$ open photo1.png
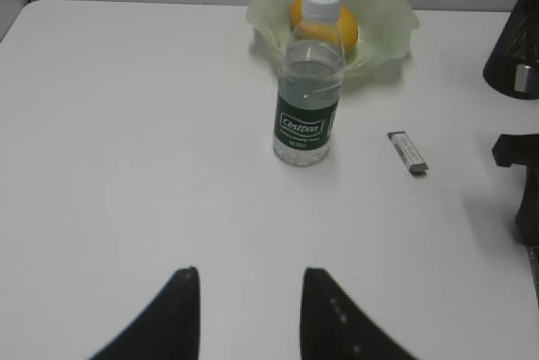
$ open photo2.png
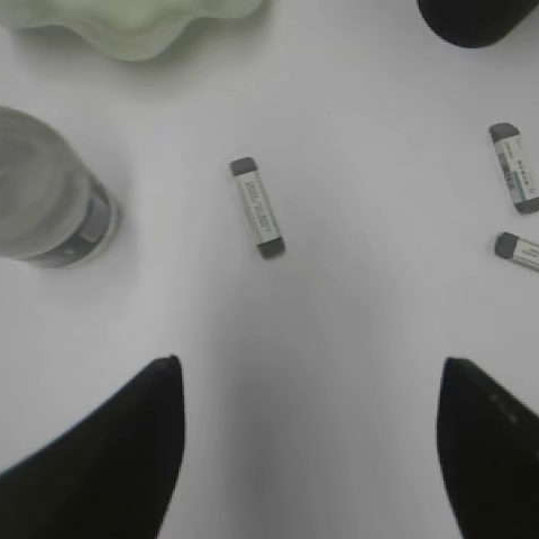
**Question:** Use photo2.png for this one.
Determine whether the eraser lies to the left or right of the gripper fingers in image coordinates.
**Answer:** Right

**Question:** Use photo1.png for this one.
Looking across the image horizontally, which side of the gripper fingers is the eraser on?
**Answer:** Right

